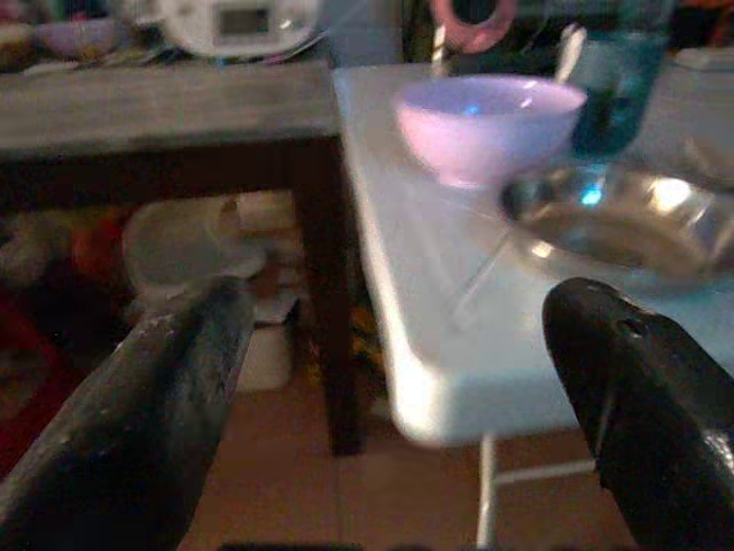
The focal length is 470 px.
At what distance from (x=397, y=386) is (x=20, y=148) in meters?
0.508

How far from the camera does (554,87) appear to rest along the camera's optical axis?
376 mm

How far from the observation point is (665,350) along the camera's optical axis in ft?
0.224

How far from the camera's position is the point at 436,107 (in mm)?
390

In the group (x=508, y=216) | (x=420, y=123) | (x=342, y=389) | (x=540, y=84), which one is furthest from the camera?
(x=342, y=389)

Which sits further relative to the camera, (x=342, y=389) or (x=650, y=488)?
(x=342, y=389)

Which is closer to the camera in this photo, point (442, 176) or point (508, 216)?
point (508, 216)

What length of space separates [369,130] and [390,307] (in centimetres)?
29.3

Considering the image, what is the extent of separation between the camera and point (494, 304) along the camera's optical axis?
0.791ft

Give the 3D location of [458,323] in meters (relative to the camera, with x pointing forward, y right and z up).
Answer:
(0.230, 0.043, -0.023)

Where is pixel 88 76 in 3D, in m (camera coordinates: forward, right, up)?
(0.792, -0.477, 0.337)

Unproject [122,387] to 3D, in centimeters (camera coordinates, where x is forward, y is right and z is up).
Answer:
(6.1, -3.3, -1.5)

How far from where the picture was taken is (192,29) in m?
0.808

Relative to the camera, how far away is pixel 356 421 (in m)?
0.891

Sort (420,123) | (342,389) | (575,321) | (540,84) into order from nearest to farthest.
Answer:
(575,321)
(420,123)
(540,84)
(342,389)

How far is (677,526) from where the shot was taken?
63 millimetres

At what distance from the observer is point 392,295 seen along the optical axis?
0.254 metres

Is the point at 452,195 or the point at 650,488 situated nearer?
the point at 650,488

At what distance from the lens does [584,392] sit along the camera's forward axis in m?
0.084

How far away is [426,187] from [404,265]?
10.9 cm

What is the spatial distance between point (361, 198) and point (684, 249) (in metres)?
0.213

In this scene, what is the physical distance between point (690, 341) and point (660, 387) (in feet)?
0.039

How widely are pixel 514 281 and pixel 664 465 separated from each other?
0.648 feet
